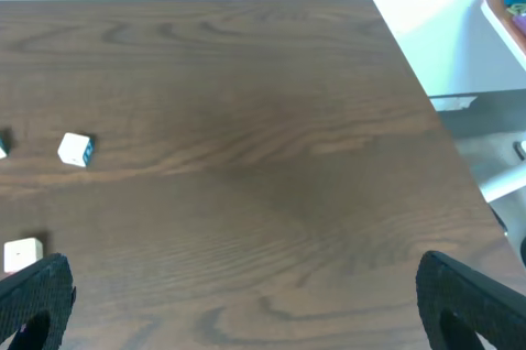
<question>With 9 cm more along my pointing direction, would I still be short of the cube located at 23,250? Reply YES or NO.</question>
<answer>YES</answer>
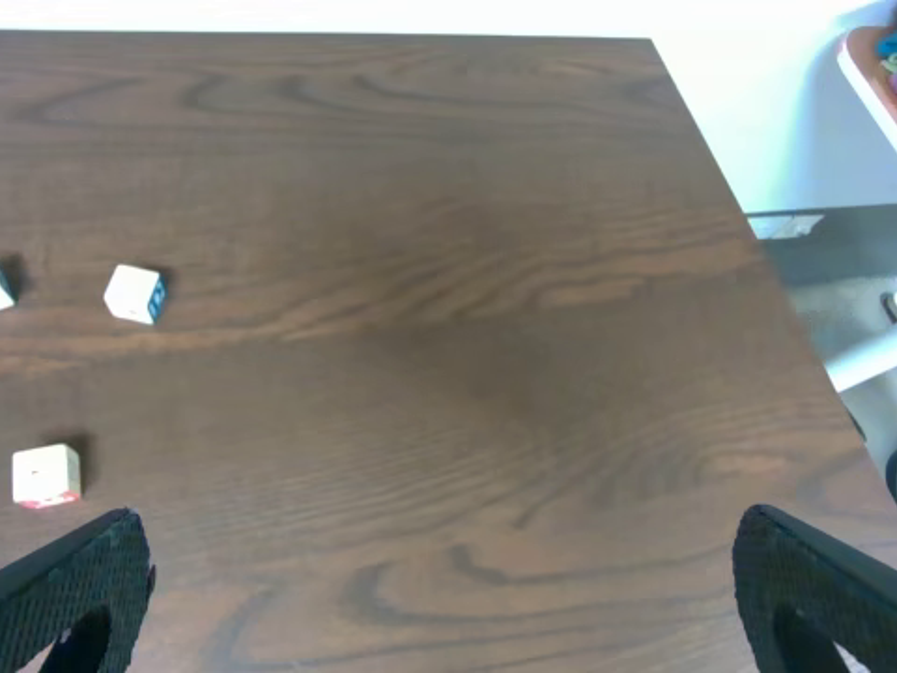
<question>With 20 cm more along my pointing direction, would I still be short of the cube located at 135,292? Reply YES or NO.</question>
<answer>YES</answer>
